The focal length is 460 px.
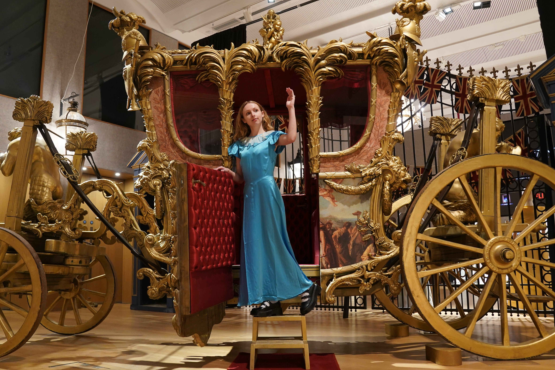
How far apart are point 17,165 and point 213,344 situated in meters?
1.89

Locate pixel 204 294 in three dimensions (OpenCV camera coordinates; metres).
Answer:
(-0.41, 0.61, 2.57)

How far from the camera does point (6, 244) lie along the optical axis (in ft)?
9.29

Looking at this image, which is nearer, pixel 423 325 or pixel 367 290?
pixel 367 290

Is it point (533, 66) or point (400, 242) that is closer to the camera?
point (400, 242)

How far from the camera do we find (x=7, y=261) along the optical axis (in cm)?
300

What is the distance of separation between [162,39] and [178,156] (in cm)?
655

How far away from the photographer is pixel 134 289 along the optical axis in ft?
21.4

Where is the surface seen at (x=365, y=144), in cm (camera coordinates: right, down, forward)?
(58, -27, 312)

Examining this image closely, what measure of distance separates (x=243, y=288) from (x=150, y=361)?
729 mm

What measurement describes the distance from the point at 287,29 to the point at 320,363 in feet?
25.2

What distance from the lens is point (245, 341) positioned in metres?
3.60

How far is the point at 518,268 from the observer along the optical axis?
8.56ft

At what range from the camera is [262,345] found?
2437 millimetres

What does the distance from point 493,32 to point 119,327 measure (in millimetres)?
8763

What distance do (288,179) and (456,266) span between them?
2462mm

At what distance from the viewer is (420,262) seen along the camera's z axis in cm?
309

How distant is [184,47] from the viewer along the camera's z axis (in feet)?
31.0

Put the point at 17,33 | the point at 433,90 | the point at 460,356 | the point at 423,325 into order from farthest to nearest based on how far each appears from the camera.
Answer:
the point at 17,33 > the point at 433,90 > the point at 423,325 > the point at 460,356

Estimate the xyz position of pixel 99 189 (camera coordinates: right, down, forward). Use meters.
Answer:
(-1.36, 0.04, 3.49)

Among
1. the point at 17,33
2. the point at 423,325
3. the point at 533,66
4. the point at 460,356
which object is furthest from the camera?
the point at 17,33

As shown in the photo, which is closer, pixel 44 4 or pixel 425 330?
pixel 425 330

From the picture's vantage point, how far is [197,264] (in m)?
2.48
